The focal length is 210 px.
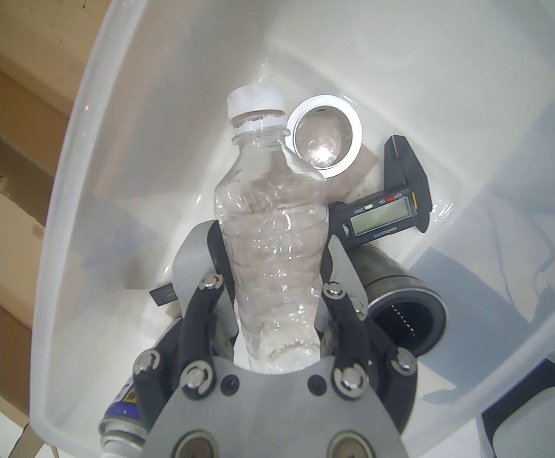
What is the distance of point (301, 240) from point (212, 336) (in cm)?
5.6

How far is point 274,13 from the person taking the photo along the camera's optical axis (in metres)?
0.123

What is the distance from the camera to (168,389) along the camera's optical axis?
0.066 meters

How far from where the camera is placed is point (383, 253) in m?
0.139

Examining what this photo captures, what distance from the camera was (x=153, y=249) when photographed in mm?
172

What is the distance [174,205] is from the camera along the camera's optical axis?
161mm

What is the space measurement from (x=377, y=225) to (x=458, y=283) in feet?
0.215

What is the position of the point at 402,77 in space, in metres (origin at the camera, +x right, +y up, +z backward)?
(0.086, 0.106, -0.131)

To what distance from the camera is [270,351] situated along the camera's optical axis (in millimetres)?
111

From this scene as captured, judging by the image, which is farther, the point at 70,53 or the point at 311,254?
the point at 70,53

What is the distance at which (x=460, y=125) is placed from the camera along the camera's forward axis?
137 millimetres

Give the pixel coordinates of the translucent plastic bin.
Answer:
(129, 129)

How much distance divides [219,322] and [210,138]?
12.4 centimetres

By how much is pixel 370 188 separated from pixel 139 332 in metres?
0.250

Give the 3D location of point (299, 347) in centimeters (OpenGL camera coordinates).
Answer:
(1.4, -5.9, -11.1)

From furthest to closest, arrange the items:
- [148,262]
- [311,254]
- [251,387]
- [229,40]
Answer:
[148,262] → [229,40] → [311,254] → [251,387]

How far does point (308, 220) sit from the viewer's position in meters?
0.099
